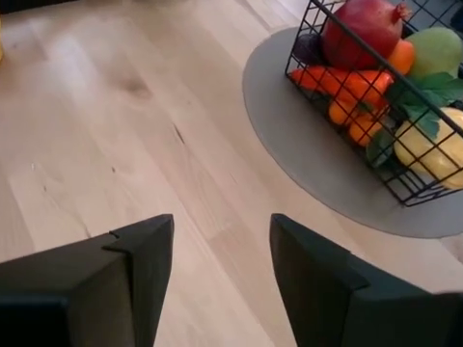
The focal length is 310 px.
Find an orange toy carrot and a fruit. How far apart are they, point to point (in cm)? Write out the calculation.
Orange toy carrot: pixel (327, 80), depth ≈ 38.5 cm
Fruit: pixel (437, 41), depth ≈ 37.5 cm
Gap across the image ≈ 13.7 cm
Depth gap = 38.5 - 37.5 = 1.0 cm
Distance = √(gap across the image² + depth gap²) = √(13.7² + 1.0²) = 13.7 cm
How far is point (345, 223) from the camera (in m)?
0.345
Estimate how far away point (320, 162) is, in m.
0.382
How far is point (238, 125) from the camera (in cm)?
39.3
